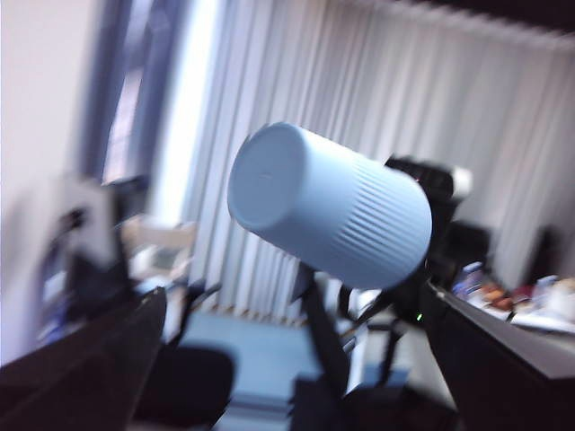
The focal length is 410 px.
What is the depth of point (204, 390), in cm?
187.7
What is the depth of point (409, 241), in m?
0.246
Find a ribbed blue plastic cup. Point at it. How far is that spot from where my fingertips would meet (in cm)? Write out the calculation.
Where the fingertips would meet: pixel (294, 298), depth ≈ 13.3 cm
Ribbed blue plastic cup: pixel (348, 215), depth ≈ 23.3 cm
Ahead = object depth − fingertip depth = 23.3 − 13.3 = 10.0 cm
Right of the fingertips ≈ 3.1 cm
Down from the fingertips ≈ -2.8 cm
Straight-line distance = √(ahead² + right² + down²) = √(10.0² + 3.1² + (-2.8)²) = 10.8 cm
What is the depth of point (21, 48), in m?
1.110
